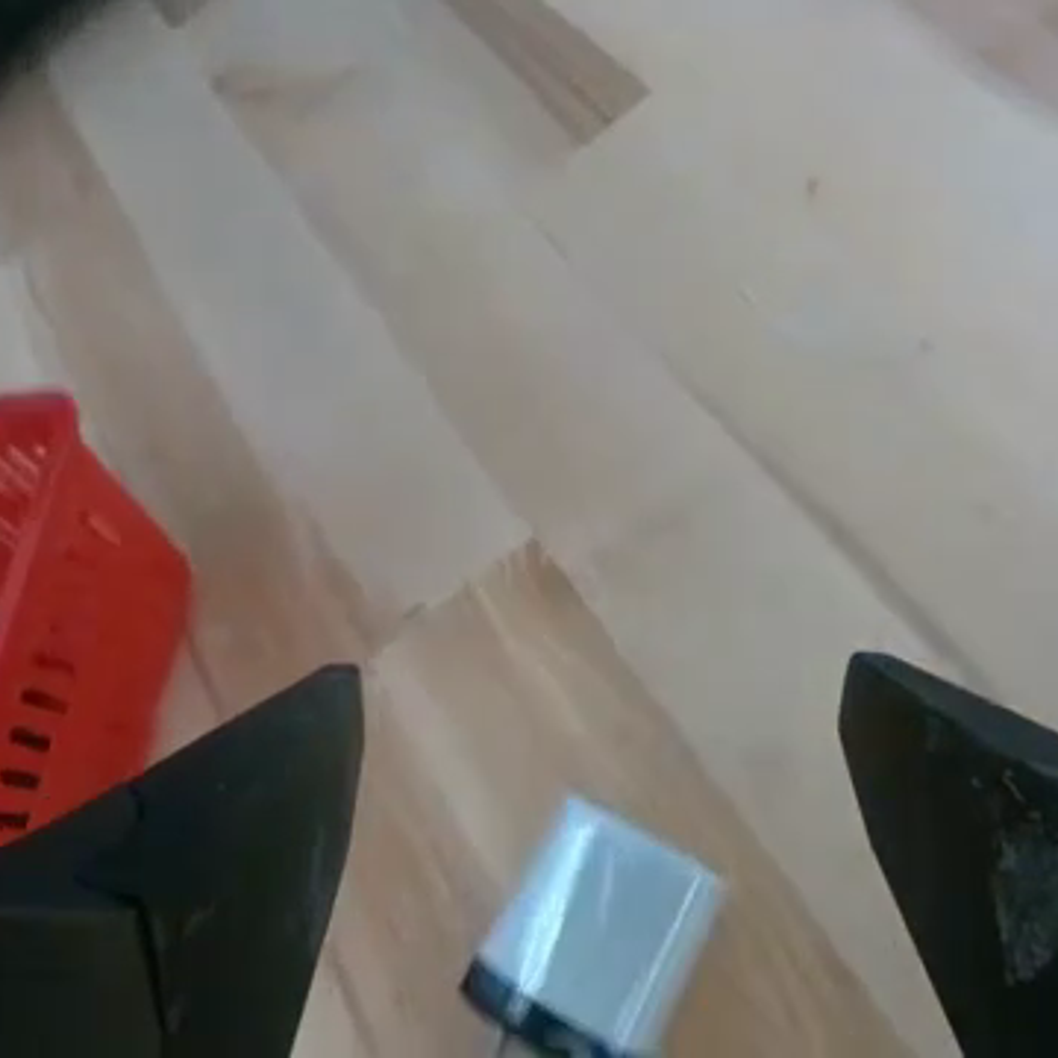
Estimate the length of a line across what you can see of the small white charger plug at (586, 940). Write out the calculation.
Real size ≈ 2.8 cm
Edges: (512, 898), (681, 994)
Apparent size = √((681 - 512)² + (994 - 898)²) = 194 px
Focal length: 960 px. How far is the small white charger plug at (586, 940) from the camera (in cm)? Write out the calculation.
Depth = focal length × real size / apparent size = 960 × 2.8 / 194 = 13.9 cm
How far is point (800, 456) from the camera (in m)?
0.183
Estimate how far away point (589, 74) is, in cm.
24.2
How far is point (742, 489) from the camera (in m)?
0.185
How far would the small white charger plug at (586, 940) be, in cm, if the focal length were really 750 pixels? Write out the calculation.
Depth = focal length × real size / apparent size = 750 × 2.8 / 194 = 10.8 cm
